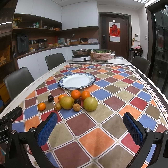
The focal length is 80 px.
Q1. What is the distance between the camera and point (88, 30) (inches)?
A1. 76.5 in

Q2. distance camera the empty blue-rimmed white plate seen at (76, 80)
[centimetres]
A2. 47.1 cm

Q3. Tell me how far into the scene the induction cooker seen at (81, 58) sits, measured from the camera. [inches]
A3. 35.7 in

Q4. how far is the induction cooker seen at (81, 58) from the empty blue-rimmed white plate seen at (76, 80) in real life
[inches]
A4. 20.5 in

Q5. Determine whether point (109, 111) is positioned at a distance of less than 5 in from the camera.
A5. no

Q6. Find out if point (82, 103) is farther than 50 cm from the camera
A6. no

